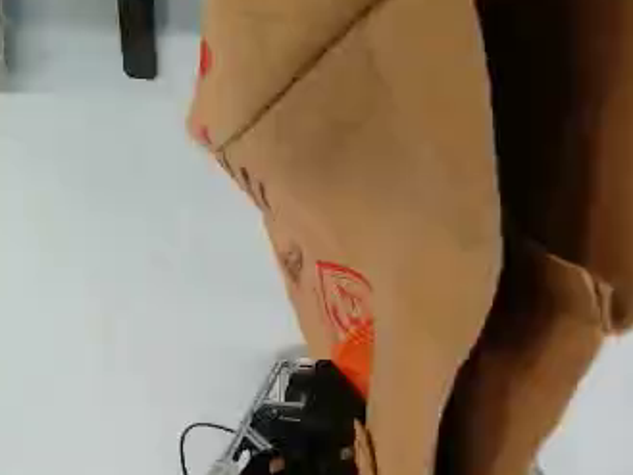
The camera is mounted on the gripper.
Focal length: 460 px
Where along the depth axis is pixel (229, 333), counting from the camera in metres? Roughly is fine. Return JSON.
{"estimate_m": 1.3}
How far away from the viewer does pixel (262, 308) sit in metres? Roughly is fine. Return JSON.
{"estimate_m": 1.3}
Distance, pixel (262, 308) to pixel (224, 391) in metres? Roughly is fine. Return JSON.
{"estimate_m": 0.3}
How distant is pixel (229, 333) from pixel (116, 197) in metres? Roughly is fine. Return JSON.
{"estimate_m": 0.5}
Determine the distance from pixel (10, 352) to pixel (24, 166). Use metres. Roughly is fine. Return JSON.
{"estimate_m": 0.5}
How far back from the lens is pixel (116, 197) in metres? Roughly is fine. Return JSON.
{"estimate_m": 1.3}
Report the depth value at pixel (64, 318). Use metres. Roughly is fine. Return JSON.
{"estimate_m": 1.4}
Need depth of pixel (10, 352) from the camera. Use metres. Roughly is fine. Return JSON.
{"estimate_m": 1.4}
